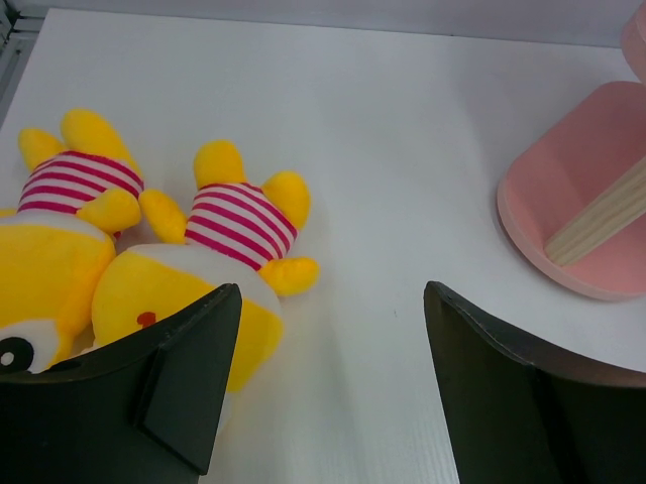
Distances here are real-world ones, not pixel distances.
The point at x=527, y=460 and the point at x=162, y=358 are 7.4 centimeters apart.
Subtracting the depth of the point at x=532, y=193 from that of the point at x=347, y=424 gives -11.3 centimeters.
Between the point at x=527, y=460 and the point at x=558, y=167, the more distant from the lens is the point at x=558, y=167.
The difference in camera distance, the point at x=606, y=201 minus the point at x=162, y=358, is 21.5 centimeters.
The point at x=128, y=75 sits 44.2 centimeters from the camera.
